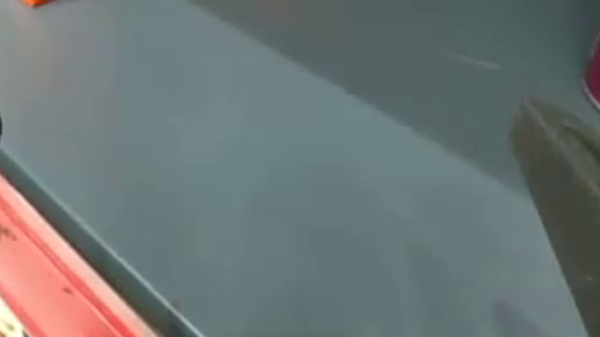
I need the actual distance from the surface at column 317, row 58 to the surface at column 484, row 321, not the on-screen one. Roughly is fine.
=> It comes to 0.14 meters.
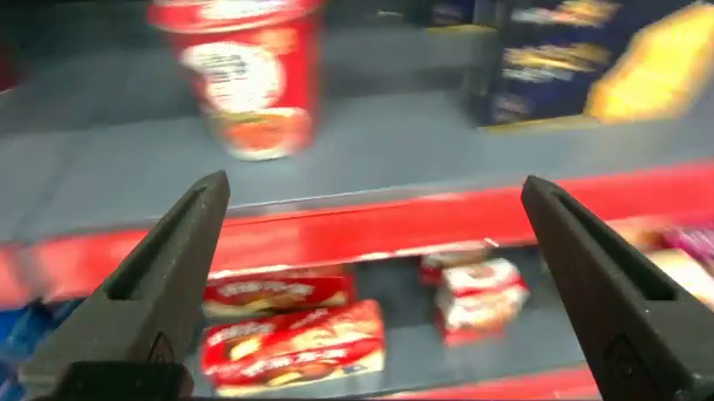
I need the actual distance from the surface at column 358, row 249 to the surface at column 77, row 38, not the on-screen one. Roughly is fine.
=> It comes to 0.43 meters.
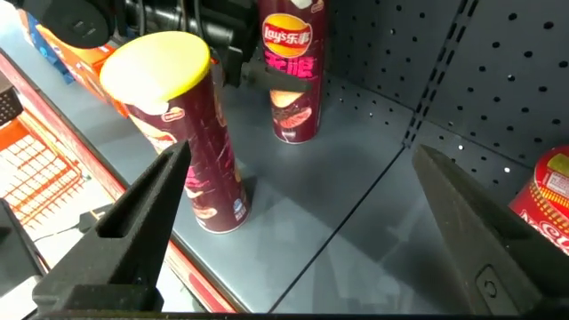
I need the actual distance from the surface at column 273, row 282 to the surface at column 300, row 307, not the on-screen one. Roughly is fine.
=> It comes to 0.04 meters.
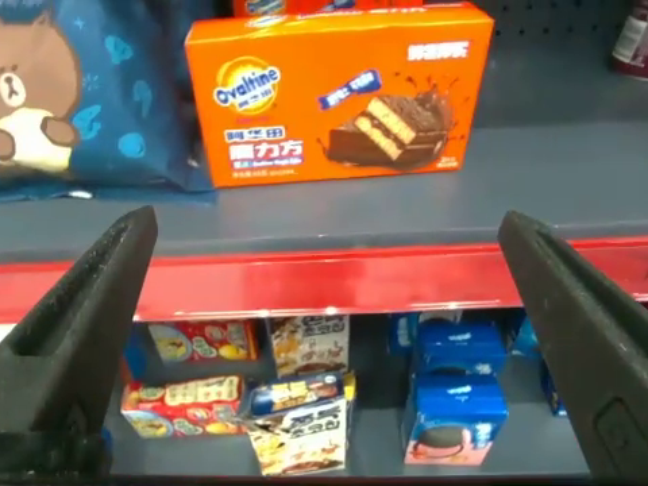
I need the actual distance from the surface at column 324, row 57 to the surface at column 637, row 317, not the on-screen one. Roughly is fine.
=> It comes to 0.21 meters.
